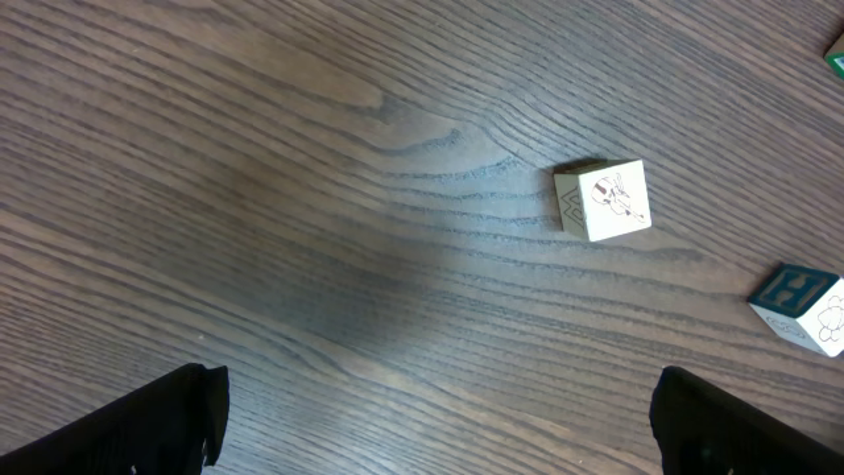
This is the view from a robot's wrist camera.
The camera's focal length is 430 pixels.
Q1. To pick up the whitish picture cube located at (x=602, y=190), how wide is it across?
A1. 3.8 centimeters

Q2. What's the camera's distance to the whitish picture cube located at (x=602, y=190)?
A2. 18.8 centimeters

